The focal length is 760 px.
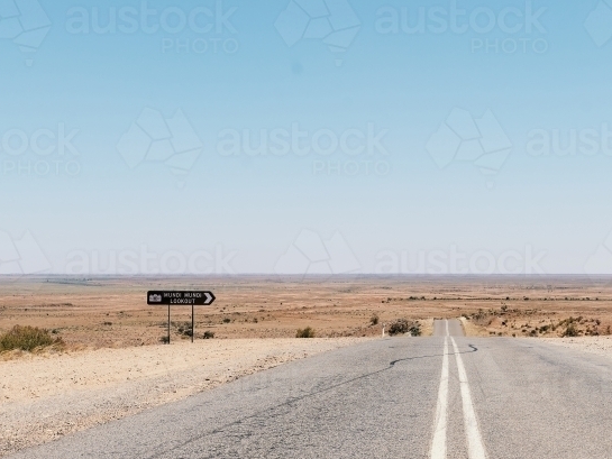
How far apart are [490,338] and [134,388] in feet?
101

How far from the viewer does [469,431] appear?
914 cm

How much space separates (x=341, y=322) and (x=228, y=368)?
186 feet

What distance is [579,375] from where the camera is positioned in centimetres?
1640

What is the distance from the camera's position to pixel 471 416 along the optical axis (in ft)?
34.2

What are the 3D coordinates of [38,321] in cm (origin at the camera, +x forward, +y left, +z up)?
(8202, 2691, -935)

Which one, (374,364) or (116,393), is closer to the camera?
(116,393)

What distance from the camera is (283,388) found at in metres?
14.2

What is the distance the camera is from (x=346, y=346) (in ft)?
105

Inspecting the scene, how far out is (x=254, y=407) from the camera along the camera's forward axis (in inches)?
455

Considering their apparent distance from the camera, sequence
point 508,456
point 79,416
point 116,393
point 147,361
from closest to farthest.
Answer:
point 508,456
point 79,416
point 116,393
point 147,361

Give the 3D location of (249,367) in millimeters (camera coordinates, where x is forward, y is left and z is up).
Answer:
(20055, 1395, -3547)

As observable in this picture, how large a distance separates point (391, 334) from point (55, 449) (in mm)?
47707

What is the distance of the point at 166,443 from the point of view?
863cm

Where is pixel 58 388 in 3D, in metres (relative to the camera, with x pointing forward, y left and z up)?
(16.10, 4.87, -3.18)

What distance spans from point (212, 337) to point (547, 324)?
30935 millimetres

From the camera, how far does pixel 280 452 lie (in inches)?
313

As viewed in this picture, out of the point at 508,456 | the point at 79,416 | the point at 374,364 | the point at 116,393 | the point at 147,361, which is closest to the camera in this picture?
the point at 508,456

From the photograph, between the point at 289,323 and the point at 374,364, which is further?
the point at 289,323

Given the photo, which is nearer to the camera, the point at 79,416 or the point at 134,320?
the point at 79,416

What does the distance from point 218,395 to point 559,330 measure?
50045 mm

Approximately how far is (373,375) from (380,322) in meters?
56.8

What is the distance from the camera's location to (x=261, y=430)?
941 cm
